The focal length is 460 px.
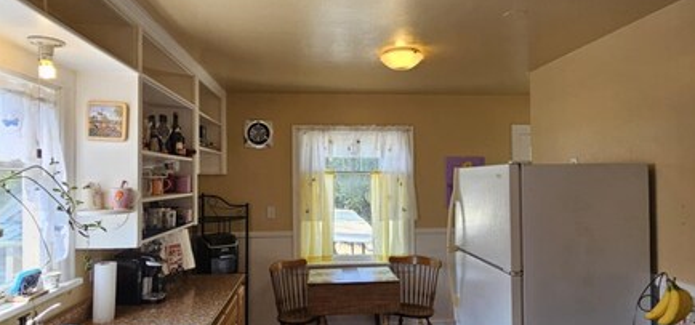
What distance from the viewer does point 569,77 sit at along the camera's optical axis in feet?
9.08

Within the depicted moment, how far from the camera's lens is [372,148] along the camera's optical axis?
419 cm

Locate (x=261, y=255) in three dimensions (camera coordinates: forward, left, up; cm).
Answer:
(408, 75, -82)

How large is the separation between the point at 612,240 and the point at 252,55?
2.19 meters

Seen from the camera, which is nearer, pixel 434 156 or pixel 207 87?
pixel 207 87

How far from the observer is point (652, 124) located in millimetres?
2122

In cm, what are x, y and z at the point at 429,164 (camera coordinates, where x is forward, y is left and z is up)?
(424, -76, -2)

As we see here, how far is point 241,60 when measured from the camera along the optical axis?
2.97 m

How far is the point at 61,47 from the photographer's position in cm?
171

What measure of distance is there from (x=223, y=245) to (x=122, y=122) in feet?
5.36

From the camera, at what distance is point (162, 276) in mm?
2484

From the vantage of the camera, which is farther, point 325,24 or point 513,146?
point 513,146

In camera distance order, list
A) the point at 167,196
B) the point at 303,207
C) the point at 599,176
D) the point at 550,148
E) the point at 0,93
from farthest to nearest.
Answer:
the point at 303,207
the point at 550,148
the point at 167,196
the point at 599,176
the point at 0,93

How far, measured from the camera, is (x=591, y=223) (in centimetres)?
205

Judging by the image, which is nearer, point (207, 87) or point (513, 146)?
point (207, 87)

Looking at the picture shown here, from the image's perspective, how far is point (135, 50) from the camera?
1993 millimetres

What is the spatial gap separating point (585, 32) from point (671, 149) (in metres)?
0.74

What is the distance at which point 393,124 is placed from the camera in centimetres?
422

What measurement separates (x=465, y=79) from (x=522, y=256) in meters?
1.93

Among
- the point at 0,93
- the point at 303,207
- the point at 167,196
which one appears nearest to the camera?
the point at 0,93

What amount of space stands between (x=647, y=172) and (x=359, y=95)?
253 cm

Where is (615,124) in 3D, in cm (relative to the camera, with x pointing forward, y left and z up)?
(237, -139, 20)

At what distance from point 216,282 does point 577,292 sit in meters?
2.03
